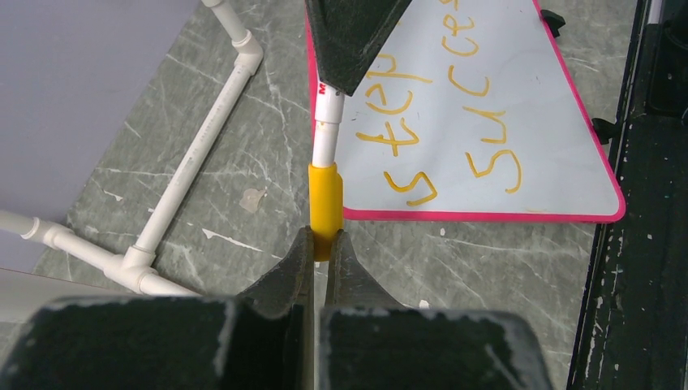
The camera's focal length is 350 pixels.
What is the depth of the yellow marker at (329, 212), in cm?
14.2
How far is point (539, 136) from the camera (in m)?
0.31
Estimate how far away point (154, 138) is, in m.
0.57
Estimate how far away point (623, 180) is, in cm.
33.4
